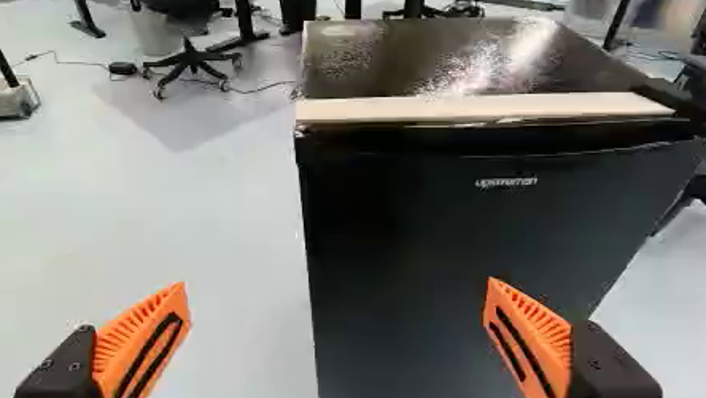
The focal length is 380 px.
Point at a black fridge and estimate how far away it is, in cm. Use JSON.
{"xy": [439, 191], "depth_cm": 44.1}
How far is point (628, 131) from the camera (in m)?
0.412
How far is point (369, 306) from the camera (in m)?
0.581
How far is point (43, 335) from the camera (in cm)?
110.7
